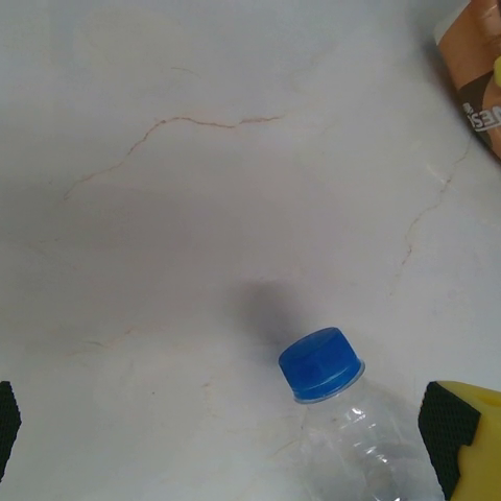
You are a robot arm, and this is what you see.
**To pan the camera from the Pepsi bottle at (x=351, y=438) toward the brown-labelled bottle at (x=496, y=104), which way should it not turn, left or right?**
left

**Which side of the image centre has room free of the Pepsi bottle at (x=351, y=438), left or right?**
left

